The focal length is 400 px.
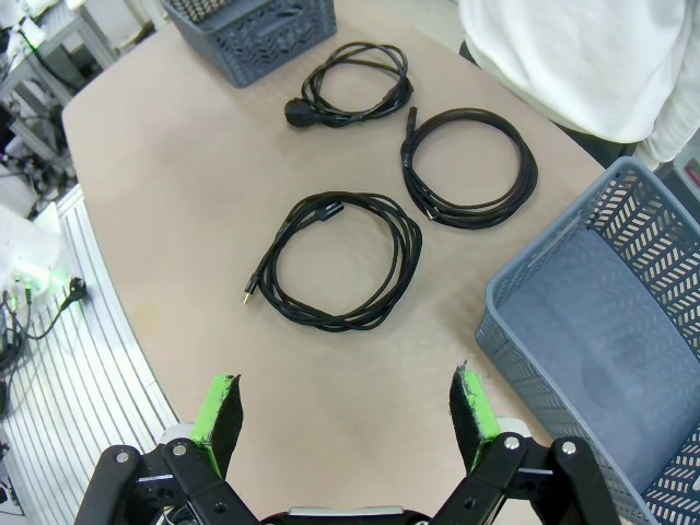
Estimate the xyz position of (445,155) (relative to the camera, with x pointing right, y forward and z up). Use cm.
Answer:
(11.9, 46.7, 14.3)

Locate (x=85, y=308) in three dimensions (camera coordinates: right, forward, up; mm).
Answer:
(-501, 637, -71)

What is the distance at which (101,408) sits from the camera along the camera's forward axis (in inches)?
22.24

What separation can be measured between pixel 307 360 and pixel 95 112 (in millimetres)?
644

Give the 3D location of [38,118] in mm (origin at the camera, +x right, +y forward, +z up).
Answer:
(-1706, 1573, 841)

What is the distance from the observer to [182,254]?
47.2 centimetres

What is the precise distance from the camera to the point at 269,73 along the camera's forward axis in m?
0.566

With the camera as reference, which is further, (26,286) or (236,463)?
(26,286)

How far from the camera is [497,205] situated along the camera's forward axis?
432 mm

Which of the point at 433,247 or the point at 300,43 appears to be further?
the point at 300,43

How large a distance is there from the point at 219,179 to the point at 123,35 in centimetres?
175.5

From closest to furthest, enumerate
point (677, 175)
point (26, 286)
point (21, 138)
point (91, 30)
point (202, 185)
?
point (202, 185)
point (26, 286)
point (677, 175)
point (91, 30)
point (21, 138)

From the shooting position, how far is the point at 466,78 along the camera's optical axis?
508mm

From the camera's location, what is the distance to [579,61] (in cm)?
37.8

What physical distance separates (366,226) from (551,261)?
0.699ft

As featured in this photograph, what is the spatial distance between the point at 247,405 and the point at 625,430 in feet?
1.337

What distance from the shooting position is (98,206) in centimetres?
52.8

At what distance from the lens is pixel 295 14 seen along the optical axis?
1.648 feet

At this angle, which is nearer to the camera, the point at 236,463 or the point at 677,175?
the point at 236,463

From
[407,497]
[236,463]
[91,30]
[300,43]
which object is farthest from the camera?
[91,30]

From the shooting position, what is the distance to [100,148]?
0.576 meters

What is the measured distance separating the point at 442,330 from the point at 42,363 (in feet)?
2.473

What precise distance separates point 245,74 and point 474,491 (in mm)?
613
